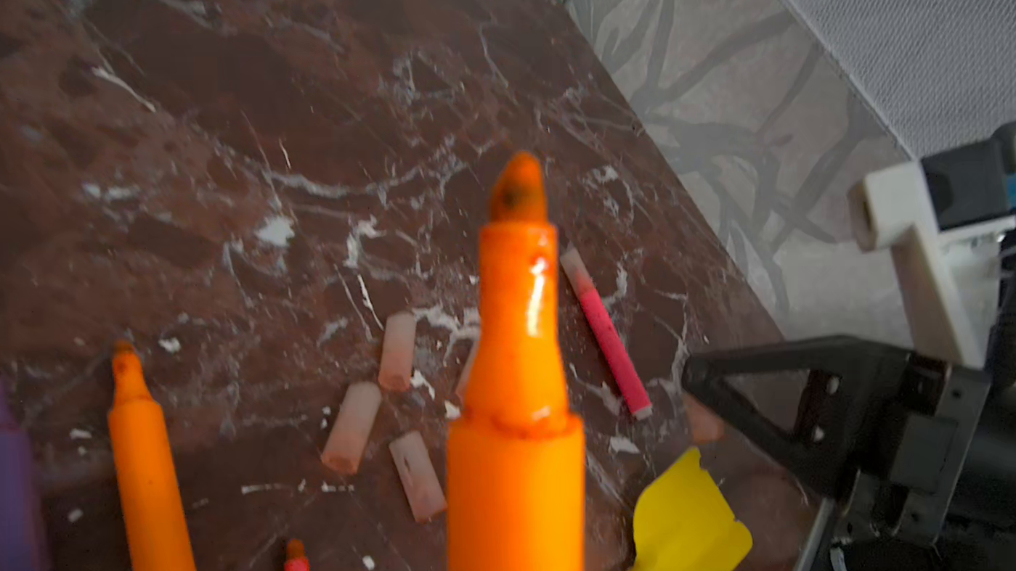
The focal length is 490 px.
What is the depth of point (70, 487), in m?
0.157
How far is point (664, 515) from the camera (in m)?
0.308
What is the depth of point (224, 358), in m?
0.205
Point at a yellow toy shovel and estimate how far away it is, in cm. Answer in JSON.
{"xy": [680, 528], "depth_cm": 31.1}
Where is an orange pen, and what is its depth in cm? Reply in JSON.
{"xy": [513, 492], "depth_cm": 4.7}
